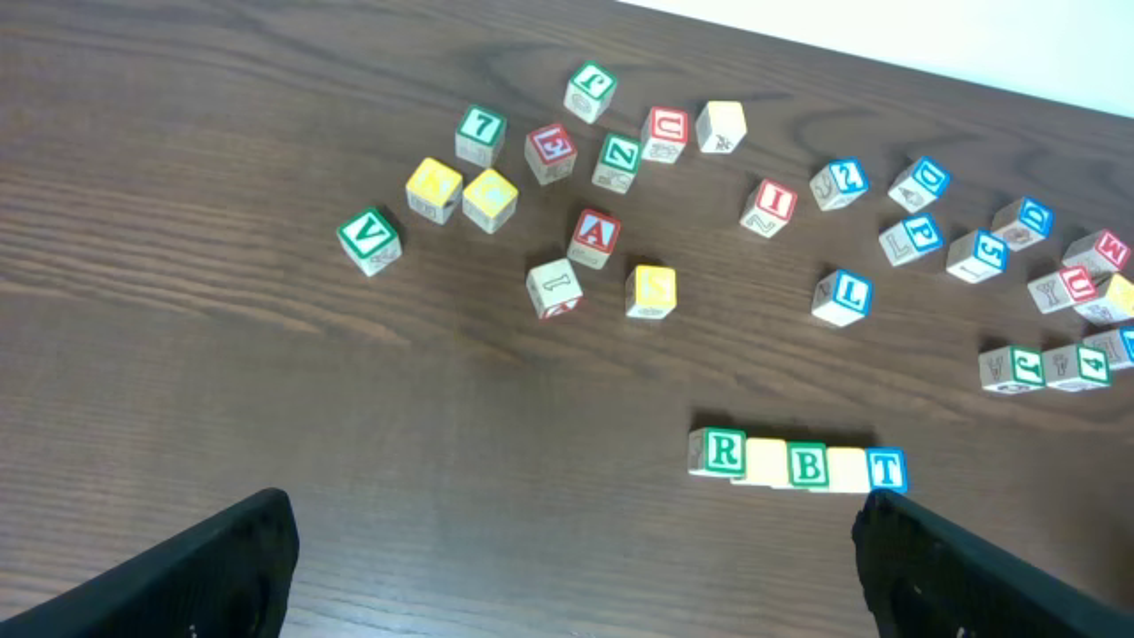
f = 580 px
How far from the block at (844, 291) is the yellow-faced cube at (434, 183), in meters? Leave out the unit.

0.317

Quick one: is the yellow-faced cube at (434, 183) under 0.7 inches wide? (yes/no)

no

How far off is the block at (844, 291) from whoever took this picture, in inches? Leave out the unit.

17.3

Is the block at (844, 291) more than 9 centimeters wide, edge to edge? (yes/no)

no

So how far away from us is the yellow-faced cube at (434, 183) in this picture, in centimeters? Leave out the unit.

40.9

